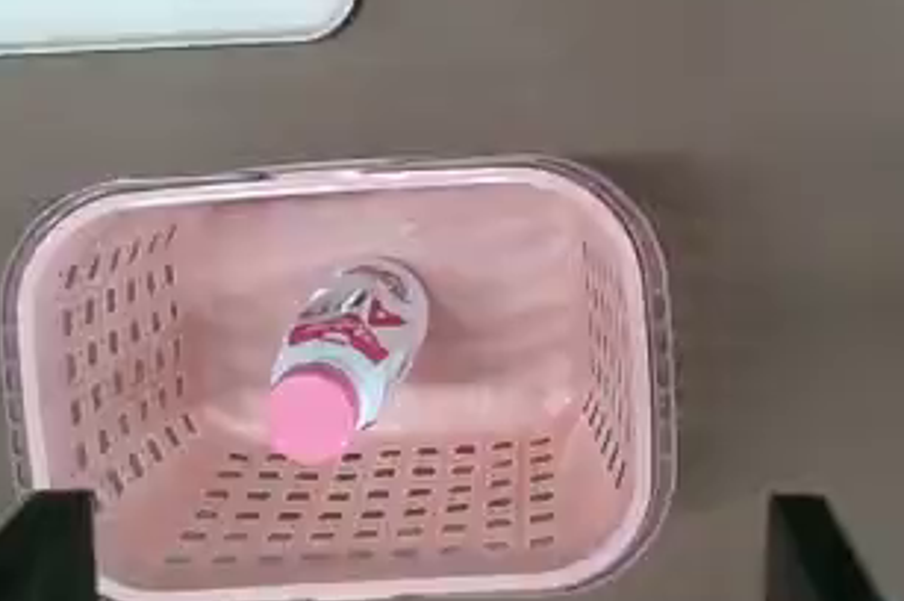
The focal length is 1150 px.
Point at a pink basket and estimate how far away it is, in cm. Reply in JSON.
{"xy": [510, 475], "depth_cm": 61.9}
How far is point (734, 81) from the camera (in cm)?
66.5
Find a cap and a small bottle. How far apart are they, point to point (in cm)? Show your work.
Cap: at (313, 402), depth ≈ 47.6 cm
Small bottle: at (348, 352), depth ≈ 50.6 cm
Offset in the image plane ≈ 1.9 cm
Depth offset = 50.6 − 47.6 = 3.0 cm
Straight-line distance = √(offset in the image plane² + depth offset²) = √(1.9² + 3.0²) = 3.6 cm
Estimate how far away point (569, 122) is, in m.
0.669
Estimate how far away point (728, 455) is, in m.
0.678
